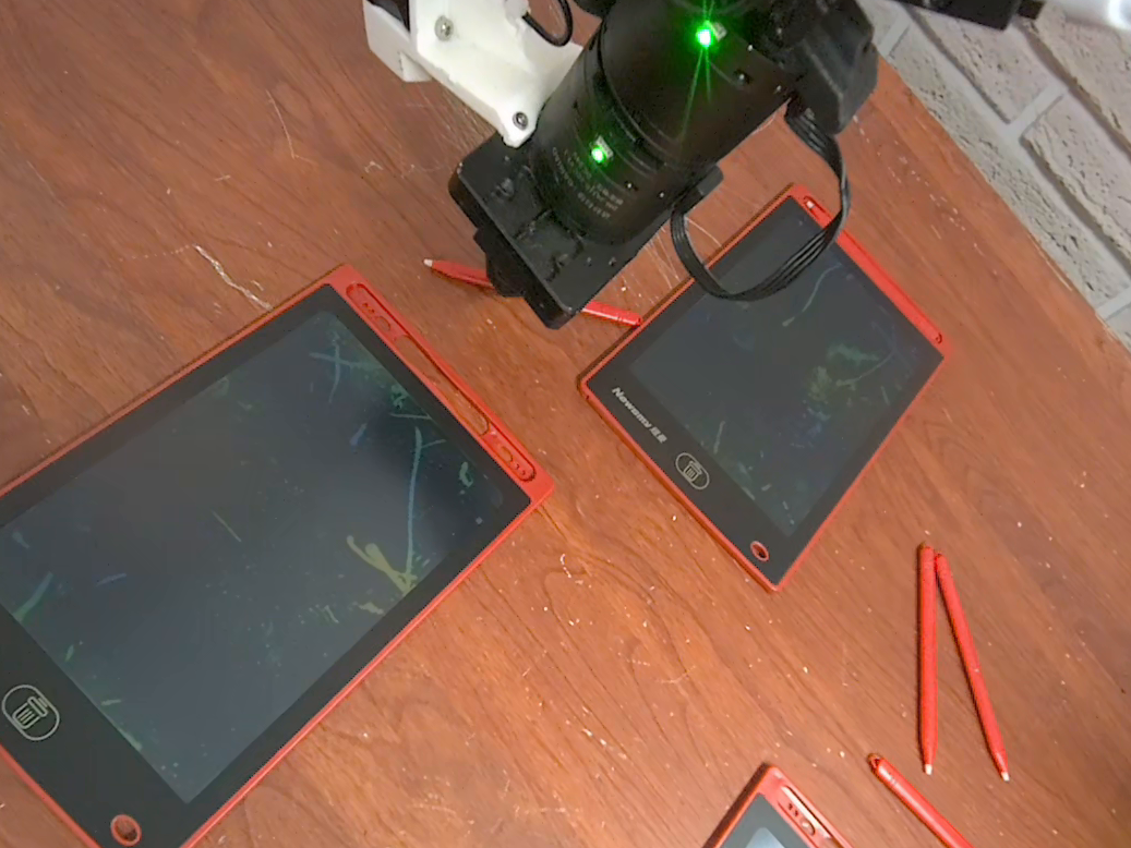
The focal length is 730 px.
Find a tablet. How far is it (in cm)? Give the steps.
Pixel: (153, 607)
Edge pixels: (99, 426), (346, 689)
Size in the image = √((346 − 99)² + (689 − 426)²) = 361 px
Physical size ≈ 14.2 cm
Depth = focal length × physical size / size in the image = 730 × 14.2 / 361 = 28.7 cm
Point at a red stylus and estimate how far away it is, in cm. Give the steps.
Pixel: (931, 689)
Edge pixels: (928, 545), (928, 773)
Size in the image = 773 − 545 = 228 px
Physical size ≈ 11.3 cm
Depth = focal length × physical size / size in the image = 730 × 11.3 / 228 = 36.2 cm
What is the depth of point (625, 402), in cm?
37.8
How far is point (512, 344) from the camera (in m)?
0.368
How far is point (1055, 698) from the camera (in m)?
0.408
